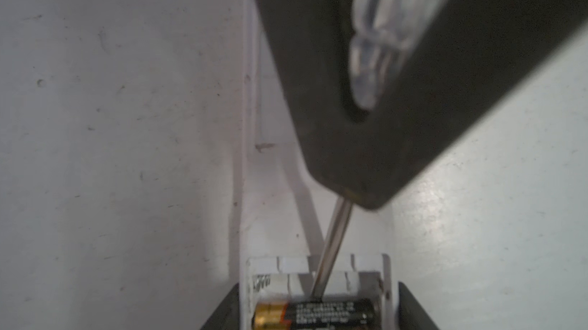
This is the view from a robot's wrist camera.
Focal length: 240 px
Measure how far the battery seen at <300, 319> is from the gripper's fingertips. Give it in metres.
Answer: 0.020 metres
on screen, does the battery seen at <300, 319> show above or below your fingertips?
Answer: below
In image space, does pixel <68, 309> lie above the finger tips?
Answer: no
